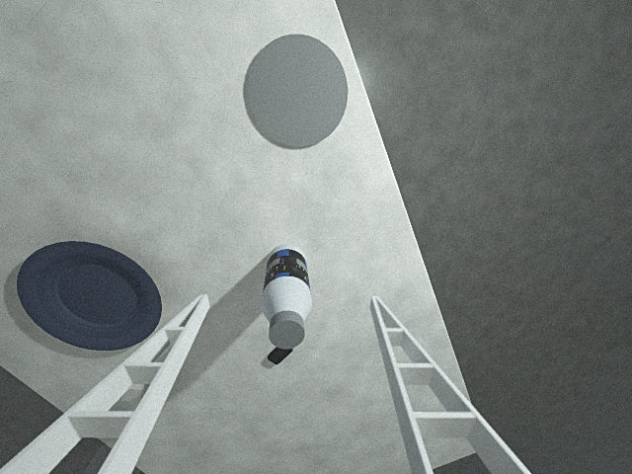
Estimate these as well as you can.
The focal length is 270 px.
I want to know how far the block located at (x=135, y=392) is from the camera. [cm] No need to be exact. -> 37 centimeters
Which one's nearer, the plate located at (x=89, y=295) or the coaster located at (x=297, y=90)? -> The coaster
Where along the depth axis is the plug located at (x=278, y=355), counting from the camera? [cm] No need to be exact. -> 39 centimeters
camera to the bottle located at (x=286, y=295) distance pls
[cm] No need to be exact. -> 24 centimeters
